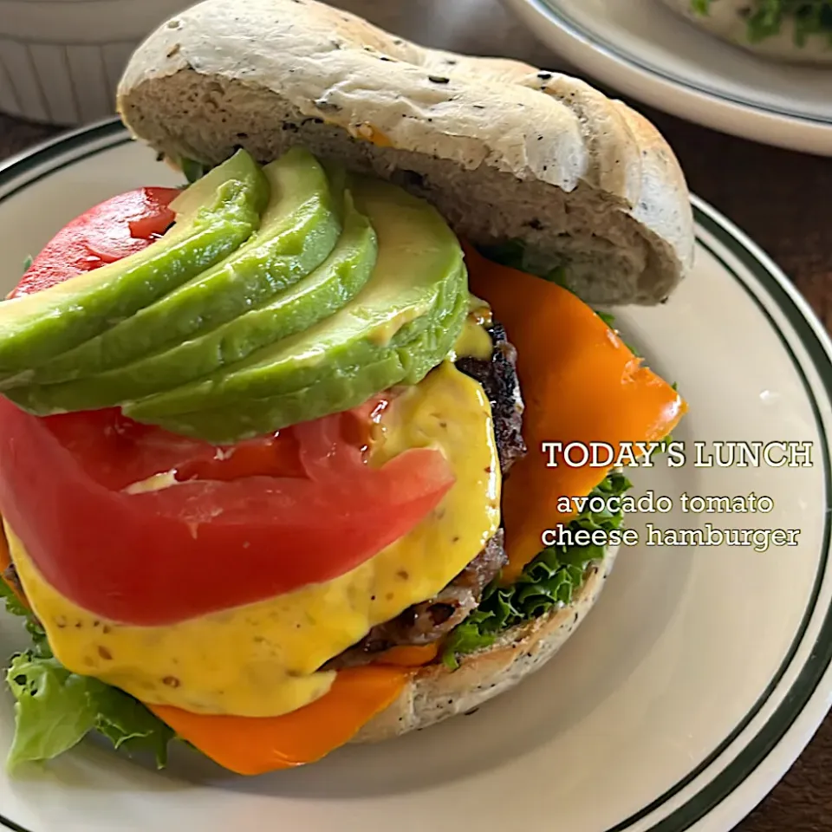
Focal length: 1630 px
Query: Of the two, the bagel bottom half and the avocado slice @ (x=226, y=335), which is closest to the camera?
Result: The avocado slice
